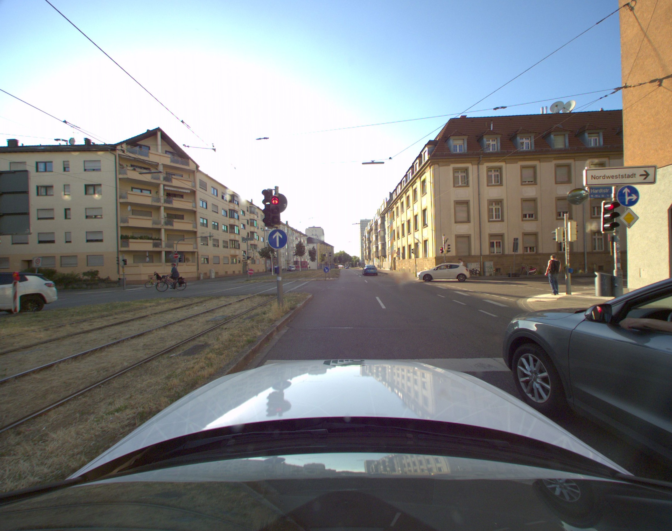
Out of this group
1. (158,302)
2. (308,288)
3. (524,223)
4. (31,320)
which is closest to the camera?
(31,320)

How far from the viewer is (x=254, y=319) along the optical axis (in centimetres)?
674

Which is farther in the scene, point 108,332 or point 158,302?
point 158,302

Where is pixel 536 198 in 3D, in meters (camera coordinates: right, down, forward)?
(19.21, -6.37, 24.69)

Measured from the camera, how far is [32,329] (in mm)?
6340

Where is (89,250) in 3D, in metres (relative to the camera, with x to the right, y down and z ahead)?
(-29.51, -1.57, 29.58)

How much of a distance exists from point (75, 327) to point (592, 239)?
1440 inches

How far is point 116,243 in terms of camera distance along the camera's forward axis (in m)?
29.6

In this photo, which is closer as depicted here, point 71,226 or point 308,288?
point 308,288

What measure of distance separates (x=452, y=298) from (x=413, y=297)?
160cm

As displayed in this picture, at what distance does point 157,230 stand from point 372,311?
35.3m

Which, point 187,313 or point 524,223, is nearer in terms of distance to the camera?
point 187,313

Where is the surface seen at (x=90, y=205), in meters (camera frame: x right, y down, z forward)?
(-29.40, -6.78, 29.57)

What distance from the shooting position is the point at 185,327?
6215mm

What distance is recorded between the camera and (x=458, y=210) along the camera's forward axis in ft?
82.5

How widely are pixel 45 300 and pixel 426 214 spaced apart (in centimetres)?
2800

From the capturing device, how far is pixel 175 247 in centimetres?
3211

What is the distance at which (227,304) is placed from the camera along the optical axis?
31.9 ft

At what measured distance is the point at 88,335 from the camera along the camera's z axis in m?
5.74

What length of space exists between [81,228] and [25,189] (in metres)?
31.1

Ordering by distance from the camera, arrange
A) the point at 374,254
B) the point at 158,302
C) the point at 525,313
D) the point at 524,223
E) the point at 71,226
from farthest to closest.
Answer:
1. the point at 374,254
2. the point at 71,226
3. the point at 524,223
4. the point at 158,302
5. the point at 525,313

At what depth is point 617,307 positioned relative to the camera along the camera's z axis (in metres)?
2.24

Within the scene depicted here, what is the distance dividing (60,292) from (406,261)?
33.3 metres
